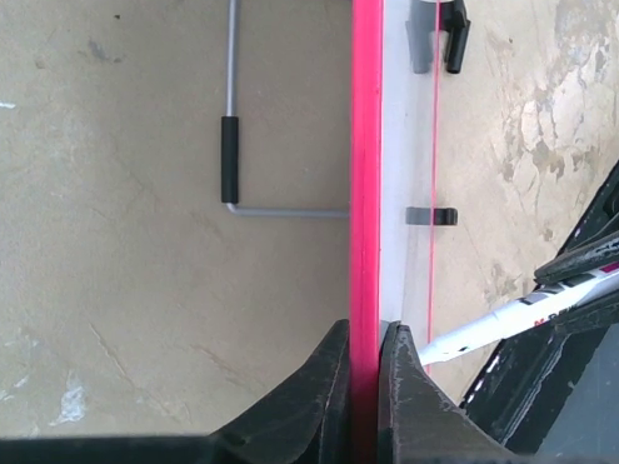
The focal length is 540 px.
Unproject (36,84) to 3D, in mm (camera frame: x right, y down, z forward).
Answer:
(-137, -75, 301)

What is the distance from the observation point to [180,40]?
330 mm

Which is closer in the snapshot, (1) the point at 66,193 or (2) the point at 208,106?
(1) the point at 66,193

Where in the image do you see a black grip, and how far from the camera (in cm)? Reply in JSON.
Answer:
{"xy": [229, 161], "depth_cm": 34.3}

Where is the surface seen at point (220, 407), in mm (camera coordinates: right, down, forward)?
(-55, 112, 354)

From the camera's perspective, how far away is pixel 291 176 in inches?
14.35

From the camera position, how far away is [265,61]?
13.85 inches

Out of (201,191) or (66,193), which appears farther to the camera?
(201,191)

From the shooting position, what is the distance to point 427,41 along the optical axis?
407mm

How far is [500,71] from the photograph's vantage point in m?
0.443

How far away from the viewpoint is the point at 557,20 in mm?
470

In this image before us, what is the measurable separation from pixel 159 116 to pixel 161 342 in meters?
0.132

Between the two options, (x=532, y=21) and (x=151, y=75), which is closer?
(x=151, y=75)

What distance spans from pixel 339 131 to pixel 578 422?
1.311 ft

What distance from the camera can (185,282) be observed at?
34.0cm

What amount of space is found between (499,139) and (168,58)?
274mm

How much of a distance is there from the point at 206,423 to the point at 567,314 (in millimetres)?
259

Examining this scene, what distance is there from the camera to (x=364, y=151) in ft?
0.346
